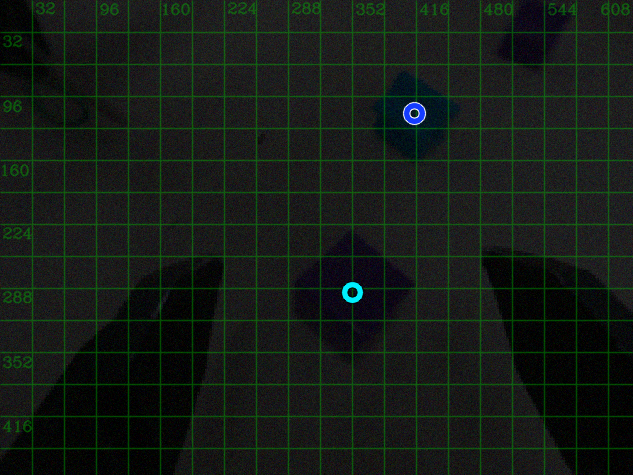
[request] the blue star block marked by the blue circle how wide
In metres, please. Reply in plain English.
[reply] Something like 0.034 meters.
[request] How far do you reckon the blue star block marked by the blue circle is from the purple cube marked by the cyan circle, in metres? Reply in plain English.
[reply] Around 0.097 meters.
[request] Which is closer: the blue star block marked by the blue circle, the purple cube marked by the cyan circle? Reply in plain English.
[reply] It's the purple cube.
